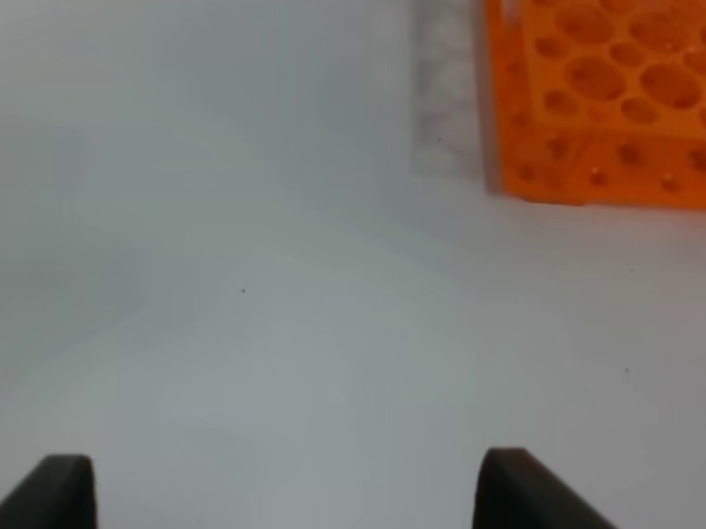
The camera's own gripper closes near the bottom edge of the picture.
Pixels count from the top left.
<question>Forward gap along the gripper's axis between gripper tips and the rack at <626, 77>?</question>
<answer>13.6in</answer>
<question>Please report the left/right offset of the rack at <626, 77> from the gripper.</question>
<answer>6.6in to the right</answer>
